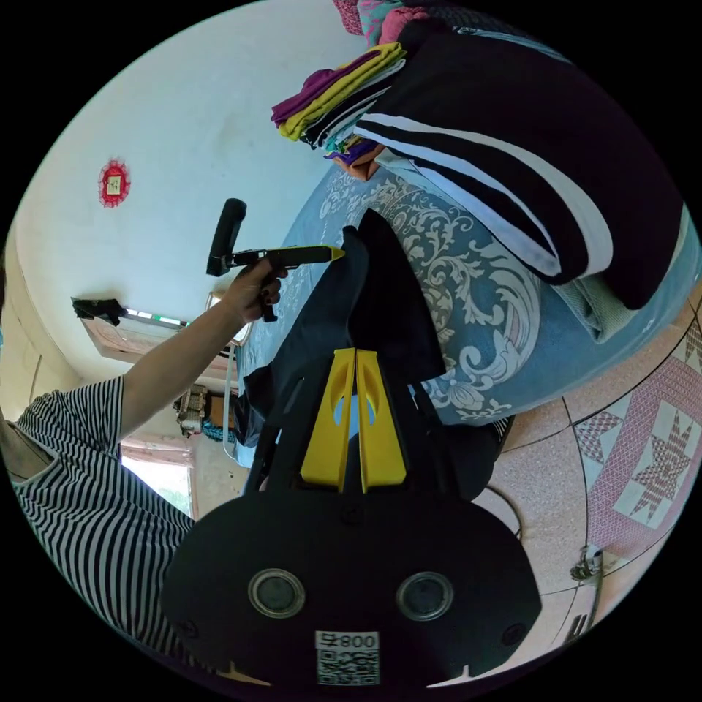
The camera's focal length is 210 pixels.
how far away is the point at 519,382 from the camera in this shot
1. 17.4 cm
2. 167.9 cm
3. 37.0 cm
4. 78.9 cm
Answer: 1
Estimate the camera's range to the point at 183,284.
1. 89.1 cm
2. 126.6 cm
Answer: 2
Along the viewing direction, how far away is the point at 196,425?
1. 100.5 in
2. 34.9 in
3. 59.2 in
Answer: 1
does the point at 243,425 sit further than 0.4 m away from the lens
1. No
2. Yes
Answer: 2
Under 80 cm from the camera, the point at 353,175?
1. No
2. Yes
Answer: 2
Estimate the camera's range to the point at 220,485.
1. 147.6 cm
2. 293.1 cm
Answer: 2
